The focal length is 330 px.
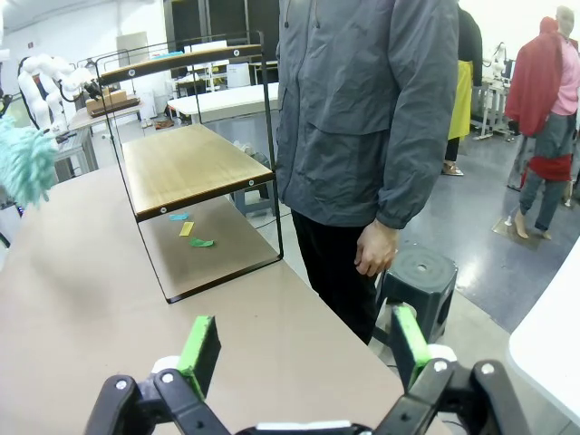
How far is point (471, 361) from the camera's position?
1136 millimetres

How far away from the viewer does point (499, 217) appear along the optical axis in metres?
2.025

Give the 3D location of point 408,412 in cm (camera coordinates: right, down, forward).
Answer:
(3.1, 5.0, 7.3)

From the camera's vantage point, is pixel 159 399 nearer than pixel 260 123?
Yes

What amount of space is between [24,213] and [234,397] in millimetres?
938

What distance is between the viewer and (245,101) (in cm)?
175.5

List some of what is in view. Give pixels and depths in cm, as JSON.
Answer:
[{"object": "black stool", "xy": [421, 282], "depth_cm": 107.5}]

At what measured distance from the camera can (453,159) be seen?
2756mm

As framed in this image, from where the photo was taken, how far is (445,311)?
1213mm

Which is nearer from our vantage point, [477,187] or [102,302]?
[102,302]

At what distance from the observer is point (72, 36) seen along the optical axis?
4220 millimetres

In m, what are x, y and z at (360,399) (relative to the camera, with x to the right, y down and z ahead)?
(0.080, 0.198, 0.333)

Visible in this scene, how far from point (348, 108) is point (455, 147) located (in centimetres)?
267.6

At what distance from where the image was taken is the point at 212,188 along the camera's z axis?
1.443 ft

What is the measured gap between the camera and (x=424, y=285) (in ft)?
3.493

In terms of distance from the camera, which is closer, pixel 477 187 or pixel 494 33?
pixel 477 187

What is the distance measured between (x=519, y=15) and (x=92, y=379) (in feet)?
17.003

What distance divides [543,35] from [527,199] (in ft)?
3.487
